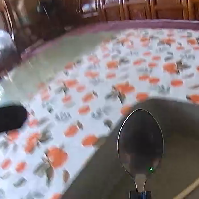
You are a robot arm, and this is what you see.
Find the distance between the metal spoon @ 140,144 and pixel 78,87. In centimetres, please. Answer: 29.6 cm
what depth is the pale chopstick @ 192,186 at
In centimetres, please. Answer: 15.8 cm
Pixel 106,166: how much farther than the metal spoon @ 140,144 in centimetres? Answer: 5.6 cm
what depth is pixel 168,22 at
In centimetres, please. Answer: 108.1 cm
